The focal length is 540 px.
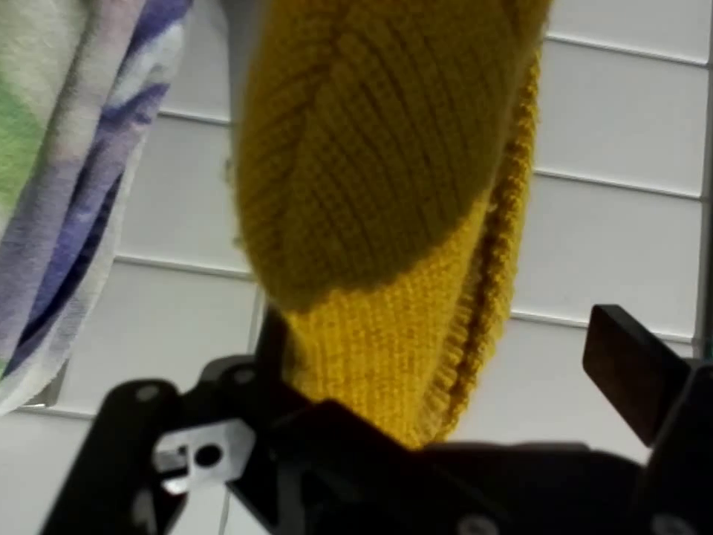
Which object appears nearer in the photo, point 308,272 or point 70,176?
point 308,272

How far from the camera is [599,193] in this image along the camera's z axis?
282 millimetres

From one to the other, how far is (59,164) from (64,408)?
119 millimetres

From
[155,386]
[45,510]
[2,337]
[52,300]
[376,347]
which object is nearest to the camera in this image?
[155,386]

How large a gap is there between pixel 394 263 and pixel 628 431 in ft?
0.686

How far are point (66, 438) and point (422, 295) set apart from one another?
0.201 metres

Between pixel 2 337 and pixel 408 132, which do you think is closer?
pixel 408 132

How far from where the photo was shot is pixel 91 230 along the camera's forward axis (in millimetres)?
222

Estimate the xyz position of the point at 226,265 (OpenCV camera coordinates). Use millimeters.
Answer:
(-63, -1, 261)

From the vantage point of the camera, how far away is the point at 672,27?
295 mm

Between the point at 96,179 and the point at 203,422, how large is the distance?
0.138 meters

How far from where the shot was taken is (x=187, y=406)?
0.110 m

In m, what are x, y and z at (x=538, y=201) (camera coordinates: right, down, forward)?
(0.092, -0.033, 0.279)

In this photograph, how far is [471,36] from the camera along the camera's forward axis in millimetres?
115

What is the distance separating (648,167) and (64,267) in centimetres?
28.1

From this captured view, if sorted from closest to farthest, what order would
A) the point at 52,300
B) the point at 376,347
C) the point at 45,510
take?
the point at 376,347
the point at 52,300
the point at 45,510

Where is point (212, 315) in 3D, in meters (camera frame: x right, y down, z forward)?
(-0.069, 0.023, 0.258)

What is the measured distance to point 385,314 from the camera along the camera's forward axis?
133 millimetres

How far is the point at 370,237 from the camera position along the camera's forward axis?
12.1 centimetres

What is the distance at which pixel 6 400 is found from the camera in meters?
0.208

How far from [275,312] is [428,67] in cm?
6.9

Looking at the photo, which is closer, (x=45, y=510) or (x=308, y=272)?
(x=308, y=272)

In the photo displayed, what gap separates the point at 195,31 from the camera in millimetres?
267
